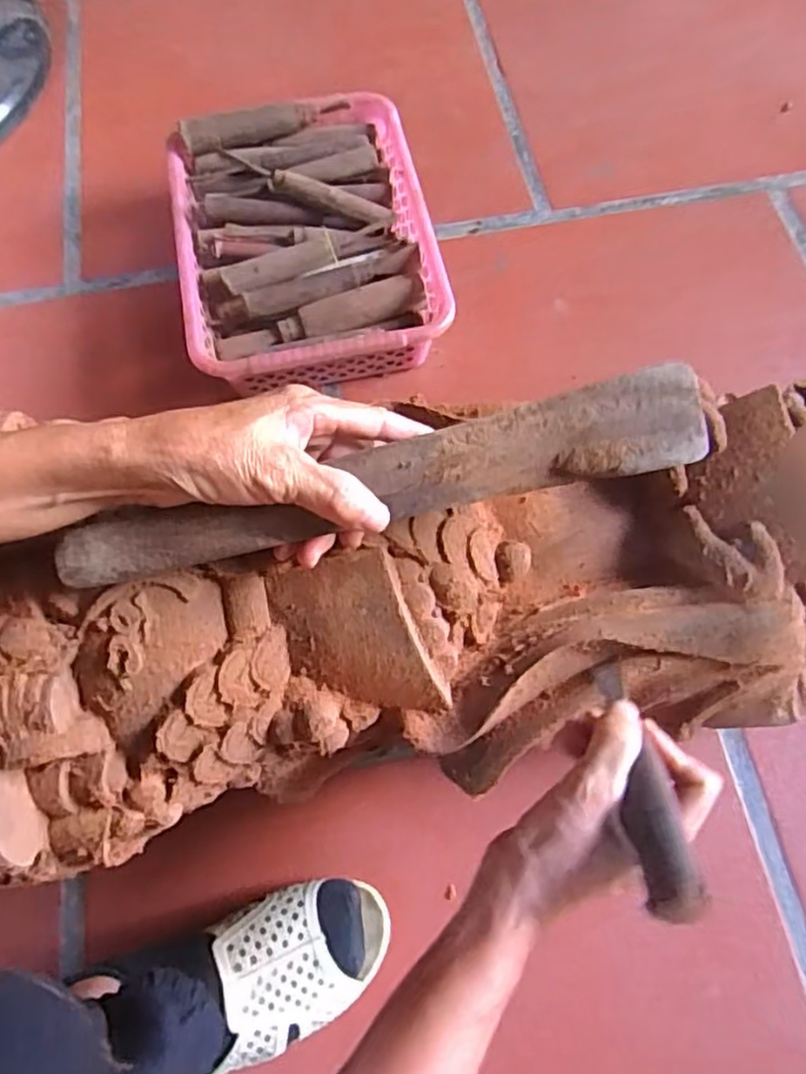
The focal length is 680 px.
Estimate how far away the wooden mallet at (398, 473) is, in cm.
34.5
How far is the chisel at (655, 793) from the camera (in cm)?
35.2
